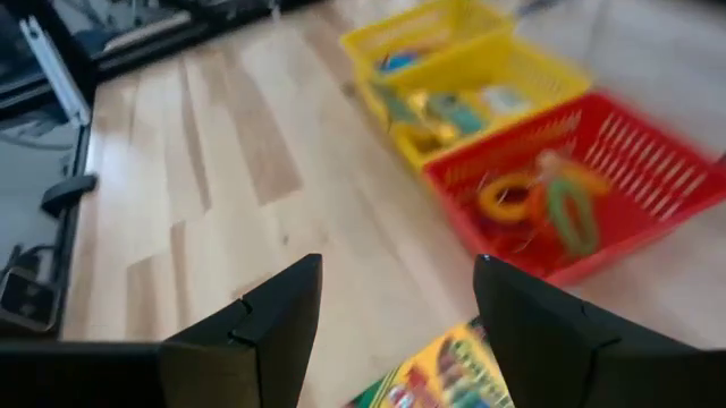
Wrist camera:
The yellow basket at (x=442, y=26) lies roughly 40.9 cm from the fingertips.
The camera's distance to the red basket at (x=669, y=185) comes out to 24.6 cm.
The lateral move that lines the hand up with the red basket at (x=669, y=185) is 19.6 cm to the right.
